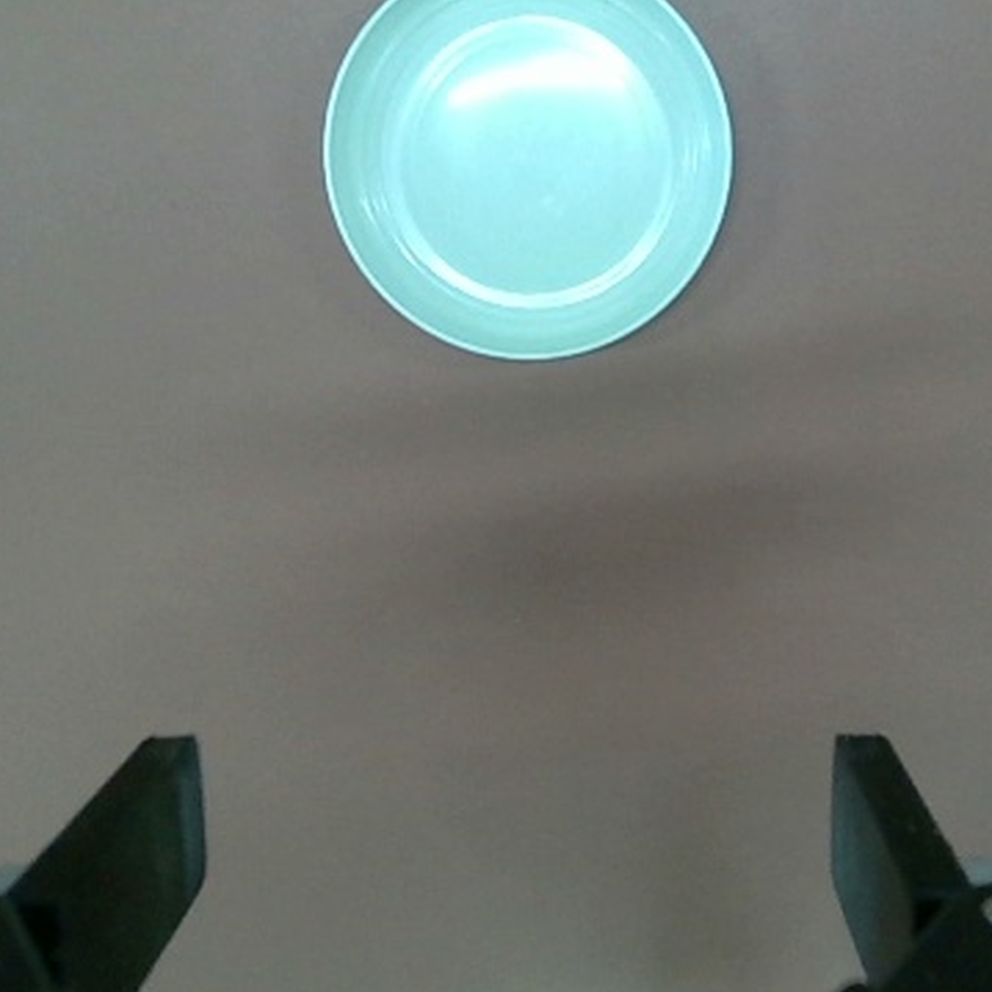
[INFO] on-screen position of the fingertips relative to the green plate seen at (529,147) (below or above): below
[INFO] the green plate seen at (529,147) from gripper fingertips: 0.406 metres
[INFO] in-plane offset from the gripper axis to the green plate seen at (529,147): left by 0.020 metres; up by 0.132 metres
